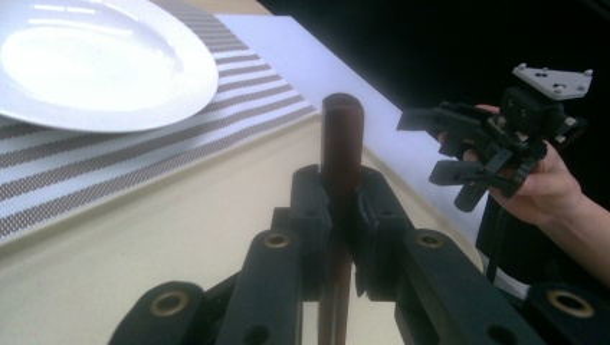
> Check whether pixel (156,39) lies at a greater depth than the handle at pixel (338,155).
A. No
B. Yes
B. Yes
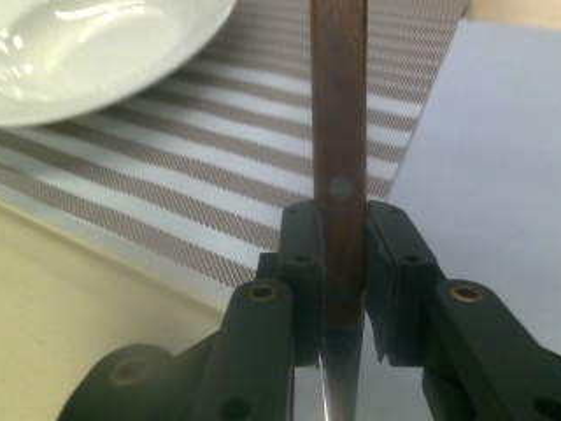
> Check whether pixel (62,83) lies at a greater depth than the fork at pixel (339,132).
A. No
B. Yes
B. Yes
